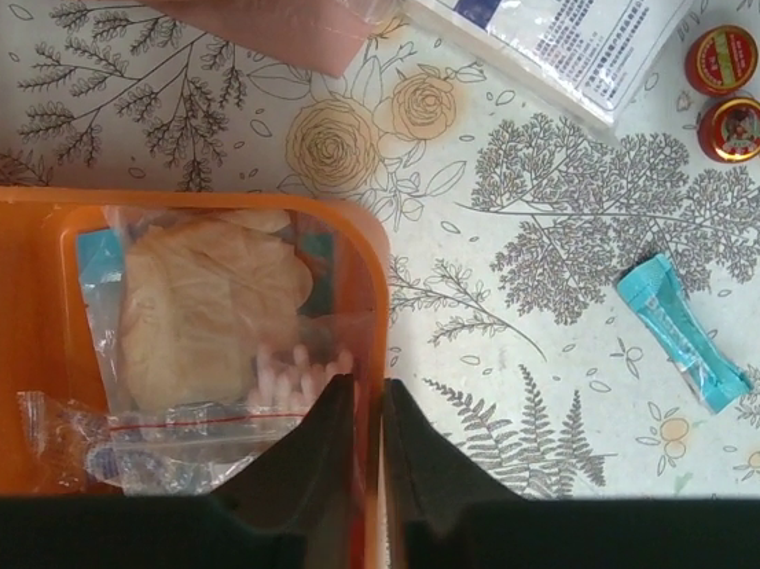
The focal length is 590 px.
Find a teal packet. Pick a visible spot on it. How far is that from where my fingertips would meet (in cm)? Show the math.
Where the fingertips would meet: pixel (369, 387), depth ≈ 14.9 cm
Teal packet: pixel (647, 286), depth ≈ 25.2 cm
Ahead = object depth - fingertip depth = 25.2 - 14.9 = 10.3 cm
Right of the fingertips ≈ 11.8 cm
Down from the fingertips ≈ -3.0 cm
Total distance = √(ahead² + right² + down²) = √(10.3² + 11.8² + (-3.0)²) = 15.9 cm
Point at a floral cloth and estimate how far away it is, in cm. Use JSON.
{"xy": [57, 92], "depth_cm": 24.4}
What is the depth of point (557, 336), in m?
0.26
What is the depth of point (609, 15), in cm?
21.2
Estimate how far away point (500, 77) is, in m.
0.24
